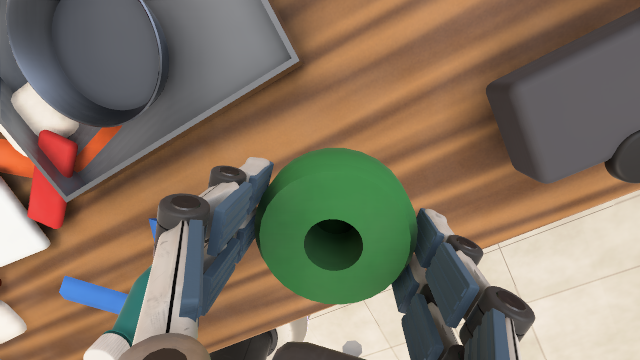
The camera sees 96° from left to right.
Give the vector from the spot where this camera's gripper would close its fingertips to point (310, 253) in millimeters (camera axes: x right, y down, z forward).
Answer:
(-12, 8, -2)

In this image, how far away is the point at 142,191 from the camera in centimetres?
34.8

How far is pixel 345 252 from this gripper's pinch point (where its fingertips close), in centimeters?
1.4

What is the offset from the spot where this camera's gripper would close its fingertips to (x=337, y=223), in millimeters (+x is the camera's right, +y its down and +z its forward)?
(4, -3, 26)

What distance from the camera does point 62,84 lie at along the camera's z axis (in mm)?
296

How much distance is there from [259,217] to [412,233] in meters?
0.073

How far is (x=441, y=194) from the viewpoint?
1.046 feet

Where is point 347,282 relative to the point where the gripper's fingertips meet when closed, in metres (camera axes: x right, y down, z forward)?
(0.007, 0.022, -0.003)

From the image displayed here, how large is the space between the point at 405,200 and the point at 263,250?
2.85 inches

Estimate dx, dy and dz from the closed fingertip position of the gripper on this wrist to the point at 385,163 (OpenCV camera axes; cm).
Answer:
(6.4, -4.6, 16.6)

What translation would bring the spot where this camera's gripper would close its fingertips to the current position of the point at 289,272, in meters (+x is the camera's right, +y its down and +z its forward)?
(-0.022, 0.018, -0.002)

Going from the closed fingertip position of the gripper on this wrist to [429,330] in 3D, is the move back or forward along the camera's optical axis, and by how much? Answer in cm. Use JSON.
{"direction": "back", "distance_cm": 3.5}

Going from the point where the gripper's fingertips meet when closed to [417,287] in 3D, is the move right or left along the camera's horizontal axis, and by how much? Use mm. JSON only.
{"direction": "right", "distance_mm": 40}

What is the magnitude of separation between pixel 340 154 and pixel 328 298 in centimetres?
7.4

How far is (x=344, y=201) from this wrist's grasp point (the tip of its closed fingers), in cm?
2.6

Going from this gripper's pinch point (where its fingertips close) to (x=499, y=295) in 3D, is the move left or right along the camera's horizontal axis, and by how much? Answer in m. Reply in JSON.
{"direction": "right", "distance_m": 0.051}

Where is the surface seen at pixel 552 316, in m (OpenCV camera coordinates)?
(0.994, 0.583, 1.240)

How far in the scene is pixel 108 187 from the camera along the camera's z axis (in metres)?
0.350

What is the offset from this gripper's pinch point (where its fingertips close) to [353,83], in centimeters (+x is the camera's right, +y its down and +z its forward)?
(2.7, -12.5, 14.3)

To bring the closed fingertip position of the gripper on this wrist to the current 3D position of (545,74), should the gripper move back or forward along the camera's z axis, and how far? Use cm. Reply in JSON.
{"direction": "forward", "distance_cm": 6.1}
